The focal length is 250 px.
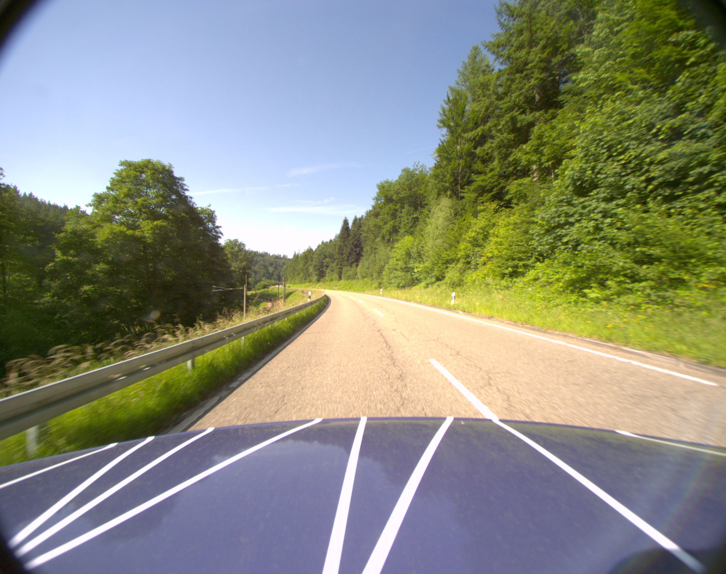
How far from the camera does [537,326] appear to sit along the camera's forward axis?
7788mm

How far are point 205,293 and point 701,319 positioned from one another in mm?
46954

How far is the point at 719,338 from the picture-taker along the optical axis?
16.4 feet

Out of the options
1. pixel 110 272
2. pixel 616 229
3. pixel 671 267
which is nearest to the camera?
pixel 671 267

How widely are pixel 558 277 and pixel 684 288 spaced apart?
423 centimetres

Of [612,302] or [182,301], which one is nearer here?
[612,302]

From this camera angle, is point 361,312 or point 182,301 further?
point 182,301

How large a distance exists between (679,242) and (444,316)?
7976 mm

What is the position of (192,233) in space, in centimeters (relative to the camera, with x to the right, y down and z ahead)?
(-2809, -928, 4176)

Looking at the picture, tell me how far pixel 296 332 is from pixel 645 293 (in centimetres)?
1057

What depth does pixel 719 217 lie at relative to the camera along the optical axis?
6.54 metres

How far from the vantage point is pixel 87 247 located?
27295 millimetres

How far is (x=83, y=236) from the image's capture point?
28.7 metres

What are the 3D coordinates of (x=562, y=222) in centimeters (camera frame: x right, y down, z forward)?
(776, -265, 1000)

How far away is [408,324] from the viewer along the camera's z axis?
34.5ft

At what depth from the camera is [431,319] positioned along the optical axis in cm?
1194

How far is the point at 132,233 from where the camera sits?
28568 millimetres

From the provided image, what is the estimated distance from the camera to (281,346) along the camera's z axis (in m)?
7.57

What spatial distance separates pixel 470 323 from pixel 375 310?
24.3ft

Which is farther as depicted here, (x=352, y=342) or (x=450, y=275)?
(x=450, y=275)

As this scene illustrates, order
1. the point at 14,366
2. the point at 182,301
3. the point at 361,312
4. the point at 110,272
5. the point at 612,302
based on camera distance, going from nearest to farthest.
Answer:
1. the point at 612,302
2. the point at 361,312
3. the point at 14,366
4. the point at 110,272
5. the point at 182,301

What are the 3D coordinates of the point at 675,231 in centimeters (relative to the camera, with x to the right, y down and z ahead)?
(788, -146, 646)

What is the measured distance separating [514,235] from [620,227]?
626 centimetres
